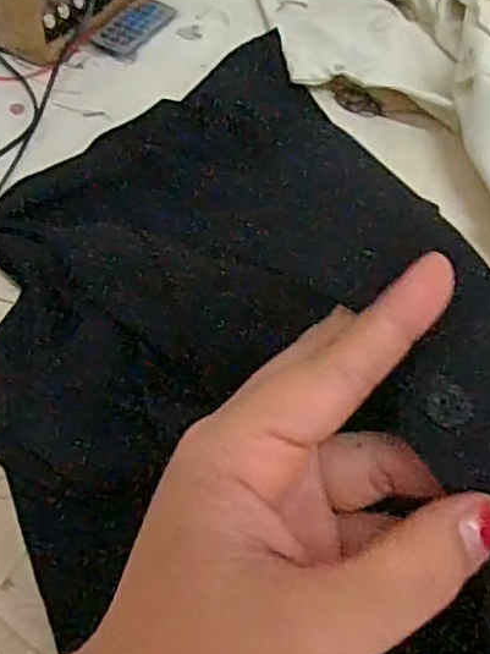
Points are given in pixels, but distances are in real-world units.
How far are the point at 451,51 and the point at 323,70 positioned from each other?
3.88 inches

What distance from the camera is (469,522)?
18.0 centimetres

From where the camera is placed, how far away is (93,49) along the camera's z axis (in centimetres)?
57.7

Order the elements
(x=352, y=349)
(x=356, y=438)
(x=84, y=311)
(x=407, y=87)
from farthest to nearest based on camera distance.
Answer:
1. (x=407, y=87)
2. (x=84, y=311)
3. (x=356, y=438)
4. (x=352, y=349)

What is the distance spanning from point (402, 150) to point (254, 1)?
216mm

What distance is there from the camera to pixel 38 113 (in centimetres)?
53.1

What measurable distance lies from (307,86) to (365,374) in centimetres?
42.7

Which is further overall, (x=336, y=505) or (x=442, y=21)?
(x=442, y=21)

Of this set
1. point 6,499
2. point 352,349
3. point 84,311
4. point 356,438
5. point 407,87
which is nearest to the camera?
point 352,349

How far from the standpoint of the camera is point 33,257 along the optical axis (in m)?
0.418

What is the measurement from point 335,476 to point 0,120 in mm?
430

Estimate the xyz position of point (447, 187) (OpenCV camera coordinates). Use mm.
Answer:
(149, -103, 531)

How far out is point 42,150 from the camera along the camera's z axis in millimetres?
511

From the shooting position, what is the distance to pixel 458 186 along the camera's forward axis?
0.532 meters

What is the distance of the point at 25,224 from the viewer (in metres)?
0.427

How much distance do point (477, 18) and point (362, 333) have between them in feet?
1.408

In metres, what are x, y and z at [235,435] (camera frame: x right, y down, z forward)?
(-0.003, 0.027, 0.184)

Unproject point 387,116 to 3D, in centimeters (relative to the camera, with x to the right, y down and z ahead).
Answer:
(11.3, -16.6, 56.5)

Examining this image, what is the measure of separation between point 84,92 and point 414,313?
441mm

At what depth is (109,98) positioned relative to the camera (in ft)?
1.826

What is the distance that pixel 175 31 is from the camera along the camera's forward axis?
60.8 cm

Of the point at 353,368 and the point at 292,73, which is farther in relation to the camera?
the point at 292,73
